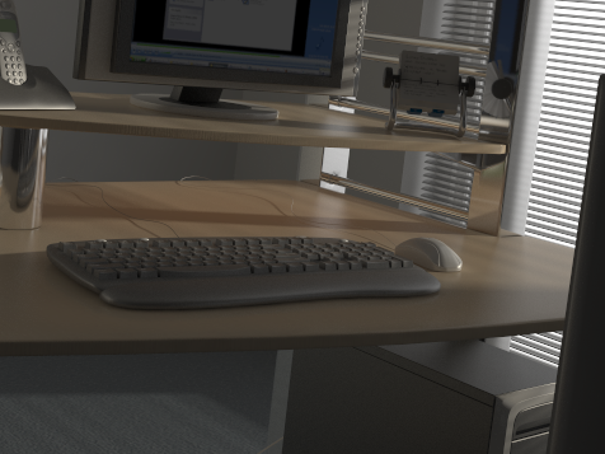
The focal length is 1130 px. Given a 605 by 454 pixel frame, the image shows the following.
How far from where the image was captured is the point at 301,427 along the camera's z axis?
76.9 inches

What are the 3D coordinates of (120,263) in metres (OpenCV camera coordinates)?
(-0.21, 0.04, 1.32)

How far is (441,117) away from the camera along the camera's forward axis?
2034 mm

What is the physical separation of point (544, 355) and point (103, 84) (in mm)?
1560

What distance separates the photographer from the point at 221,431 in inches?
115

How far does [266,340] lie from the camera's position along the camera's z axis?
3.88 ft

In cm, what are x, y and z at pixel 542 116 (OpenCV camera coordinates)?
(67, -31, 310)

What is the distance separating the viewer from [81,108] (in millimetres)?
1682

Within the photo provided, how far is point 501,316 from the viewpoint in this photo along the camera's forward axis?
1.37m

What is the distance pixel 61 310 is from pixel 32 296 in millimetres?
58

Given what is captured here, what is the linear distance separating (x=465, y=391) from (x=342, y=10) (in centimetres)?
67

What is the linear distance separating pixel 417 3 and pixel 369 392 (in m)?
1.66

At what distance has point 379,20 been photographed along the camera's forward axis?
3321mm

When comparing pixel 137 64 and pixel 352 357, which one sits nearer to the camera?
pixel 137 64

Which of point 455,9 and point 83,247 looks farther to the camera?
point 455,9

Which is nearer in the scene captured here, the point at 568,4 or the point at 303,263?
the point at 303,263

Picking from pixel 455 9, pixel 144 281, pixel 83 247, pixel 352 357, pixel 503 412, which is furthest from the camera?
pixel 455 9

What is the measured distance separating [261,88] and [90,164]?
5.86 ft

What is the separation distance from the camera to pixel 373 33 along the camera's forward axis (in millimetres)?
2159

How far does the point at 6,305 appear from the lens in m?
1.19

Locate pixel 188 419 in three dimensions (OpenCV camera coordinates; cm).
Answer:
(-29, 49, 298)

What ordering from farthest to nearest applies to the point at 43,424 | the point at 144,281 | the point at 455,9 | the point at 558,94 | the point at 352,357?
the point at 455,9
the point at 558,94
the point at 43,424
the point at 352,357
the point at 144,281

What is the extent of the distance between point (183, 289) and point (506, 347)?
0.88 meters
